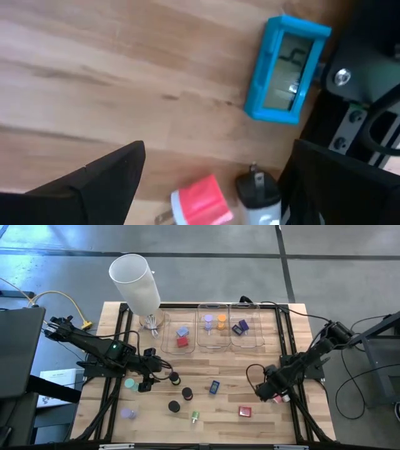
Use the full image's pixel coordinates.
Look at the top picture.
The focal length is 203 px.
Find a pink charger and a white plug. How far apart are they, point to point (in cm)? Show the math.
Pink charger: pixel (201, 200), depth ≈ 13.4 cm
White plug: pixel (257, 190), depth ≈ 14.4 cm
Difference in the image plane ≈ 4.0 cm
Depth difference = 14.4 − 13.4 = 1.0 cm
Straight-line distance = √(difference in the image plane² + depth difference²) = √(4.0² + 1.0²) = 4.1 cm
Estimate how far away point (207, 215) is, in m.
0.133
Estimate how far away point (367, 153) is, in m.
0.158
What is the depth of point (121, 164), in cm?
8.0
